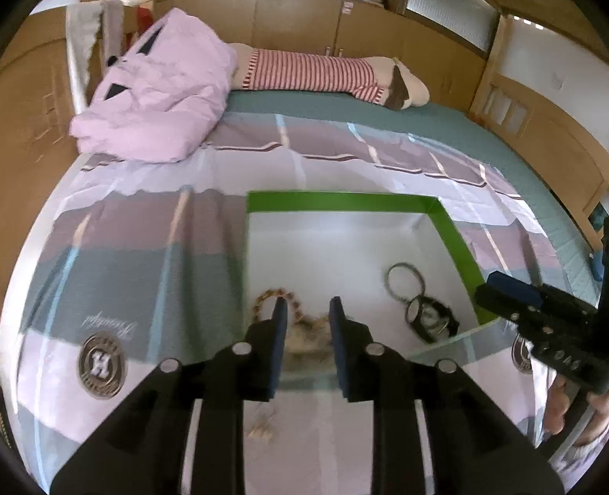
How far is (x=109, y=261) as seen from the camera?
25.5 centimetres

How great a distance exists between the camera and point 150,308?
23.3cm

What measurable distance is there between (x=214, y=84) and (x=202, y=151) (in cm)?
20.7

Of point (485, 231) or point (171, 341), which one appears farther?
point (485, 231)

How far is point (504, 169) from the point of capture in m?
0.686

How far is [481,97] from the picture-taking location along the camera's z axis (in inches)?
39.90

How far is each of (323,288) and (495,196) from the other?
1.872 ft

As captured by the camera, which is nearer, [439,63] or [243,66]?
[243,66]

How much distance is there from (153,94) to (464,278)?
2.148ft

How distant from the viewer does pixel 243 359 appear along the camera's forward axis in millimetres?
72

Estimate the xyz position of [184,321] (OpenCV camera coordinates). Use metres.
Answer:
(-0.126, 0.078, 0.221)

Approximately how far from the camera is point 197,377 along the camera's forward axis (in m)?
0.067

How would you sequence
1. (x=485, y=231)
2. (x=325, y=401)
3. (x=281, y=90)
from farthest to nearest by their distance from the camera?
(x=281, y=90) → (x=485, y=231) → (x=325, y=401)

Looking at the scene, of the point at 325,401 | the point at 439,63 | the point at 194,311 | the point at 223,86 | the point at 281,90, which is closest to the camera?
the point at 325,401

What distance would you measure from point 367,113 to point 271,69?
384mm

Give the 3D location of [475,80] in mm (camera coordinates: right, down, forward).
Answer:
(1105, -1080, 955)

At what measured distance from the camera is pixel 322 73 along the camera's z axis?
73.4 cm

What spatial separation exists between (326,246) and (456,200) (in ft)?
1.139

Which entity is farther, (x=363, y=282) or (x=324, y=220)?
(x=324, y=220)

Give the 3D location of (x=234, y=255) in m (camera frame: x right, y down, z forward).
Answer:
(-0.089, 0.010, 0.294)

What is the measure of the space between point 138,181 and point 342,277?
39.7 centimetres

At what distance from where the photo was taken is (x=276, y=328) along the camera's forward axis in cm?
9.3

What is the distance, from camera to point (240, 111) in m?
0.578
